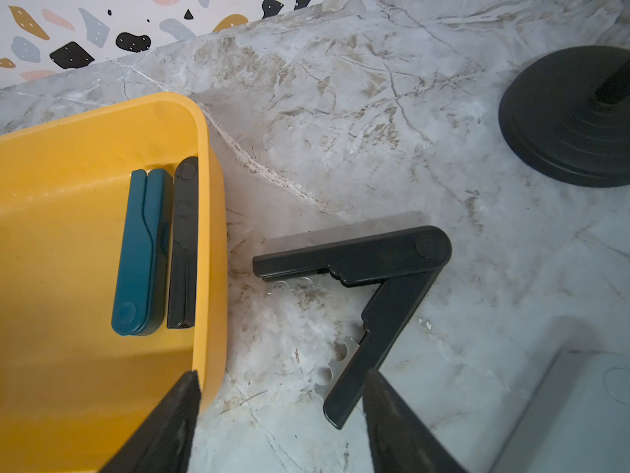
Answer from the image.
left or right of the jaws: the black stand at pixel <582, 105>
Right
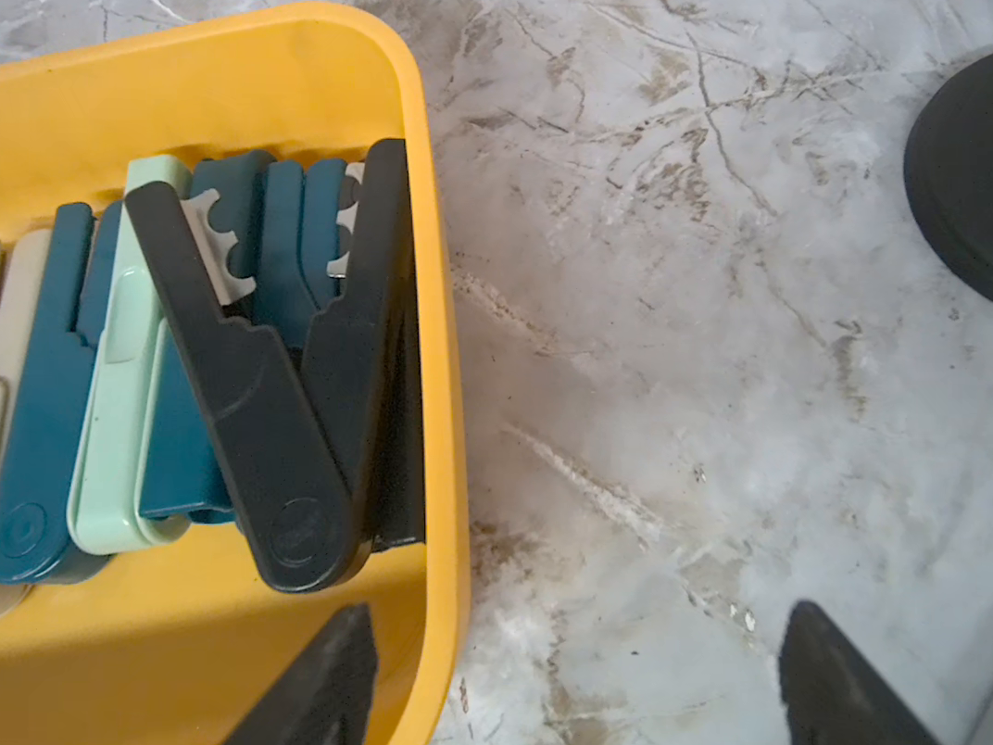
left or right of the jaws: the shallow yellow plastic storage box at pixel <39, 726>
Left
